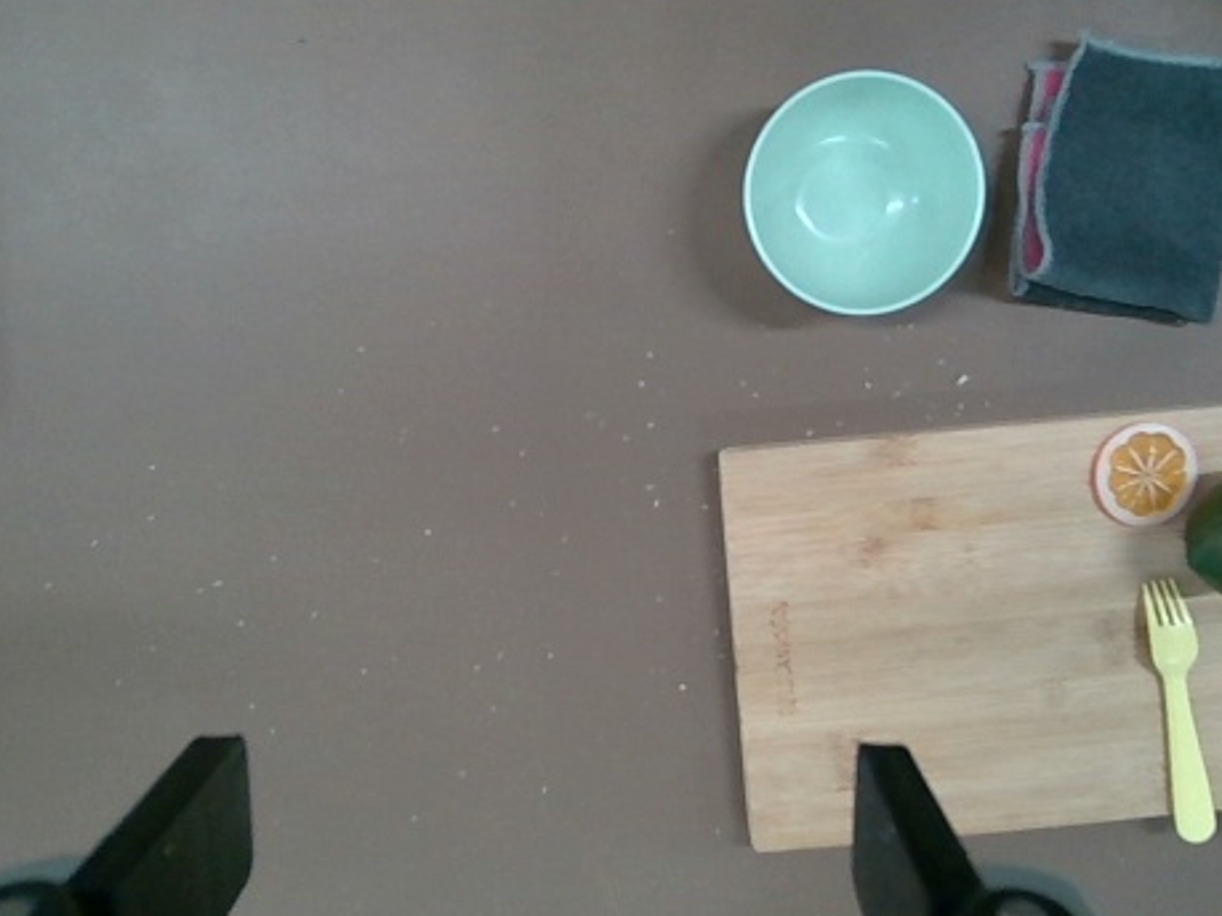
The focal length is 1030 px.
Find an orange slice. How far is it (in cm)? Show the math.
Position in the image: (1146, 467)
Edge pixels: (1092, 475), (1196, 475)
Apparent size = 1196 - 1092 = 104 px
Actual size ≈ 5.7 cm
Distance = focal length * actual size / apparent size = 1030 * 5.7 / 104 = 56.5 cm
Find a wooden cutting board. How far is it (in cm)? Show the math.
Position in the image: (933, 587)
Edge pixels: (1013, 424), (1047, 825)
Apparent size = sqrt((1047 - 1013)^2 + (825 - 424)^2) = 402 px
Actual size ≈ 23.7 cm
Distance = focal length * actual size / apparent size = 1030 * 23.7 / 402 = 60.7 cm
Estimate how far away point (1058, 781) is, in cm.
59.0
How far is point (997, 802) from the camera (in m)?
0.59
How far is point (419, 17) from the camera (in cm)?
55.7
